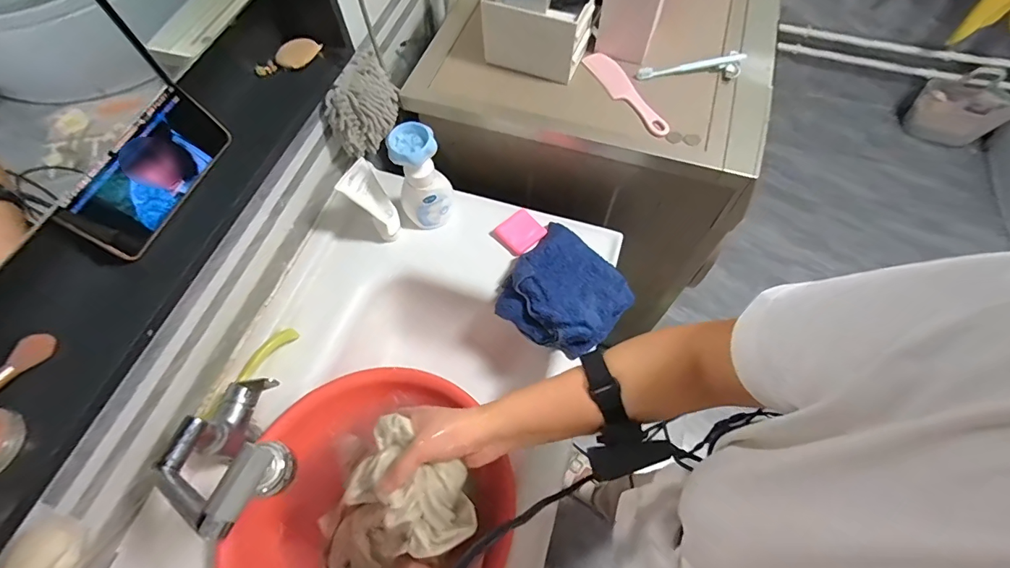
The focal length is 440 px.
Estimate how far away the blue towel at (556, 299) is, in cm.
70.5
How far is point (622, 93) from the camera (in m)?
0.750
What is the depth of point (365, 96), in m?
0.700
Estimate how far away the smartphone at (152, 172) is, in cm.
43.2
